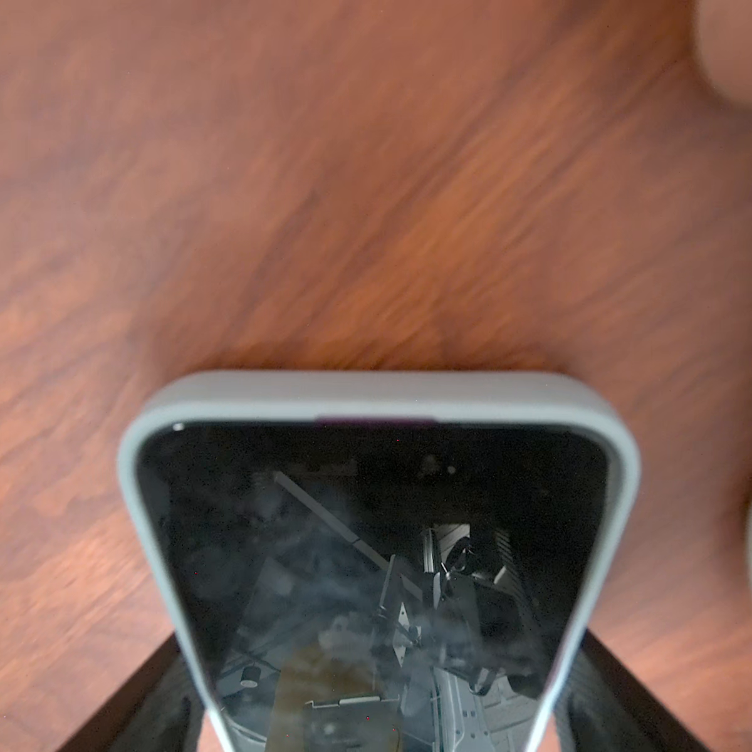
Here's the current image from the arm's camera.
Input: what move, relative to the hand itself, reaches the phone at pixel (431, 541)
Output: right 0.7 centimetres / up 3.9 centimetres / back 1.5 centimetres
